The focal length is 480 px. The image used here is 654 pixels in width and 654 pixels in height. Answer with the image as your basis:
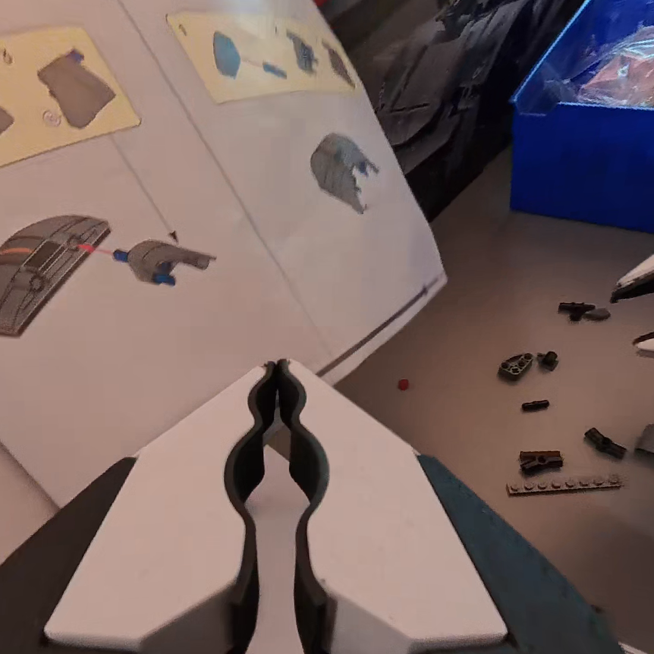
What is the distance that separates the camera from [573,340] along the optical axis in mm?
386

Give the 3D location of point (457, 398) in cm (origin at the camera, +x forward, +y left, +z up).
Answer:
(36.7, -9.7, -5.8)

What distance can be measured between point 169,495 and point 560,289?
0.41 meters

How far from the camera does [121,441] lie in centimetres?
11.5

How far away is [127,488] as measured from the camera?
80mm

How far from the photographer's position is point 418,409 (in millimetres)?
366

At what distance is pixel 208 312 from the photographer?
0.466 ft

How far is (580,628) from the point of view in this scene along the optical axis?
6.1 centimetres

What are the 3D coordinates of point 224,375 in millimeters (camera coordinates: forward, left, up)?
(136, 30, -15)

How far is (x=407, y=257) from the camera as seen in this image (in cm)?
22.2

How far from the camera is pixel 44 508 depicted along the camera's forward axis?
0.410 feet

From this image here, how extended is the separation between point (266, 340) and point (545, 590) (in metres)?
0.10

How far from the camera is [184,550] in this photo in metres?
0.07

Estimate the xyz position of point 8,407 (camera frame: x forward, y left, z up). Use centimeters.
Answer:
(11.1, 8.0, -2.1)
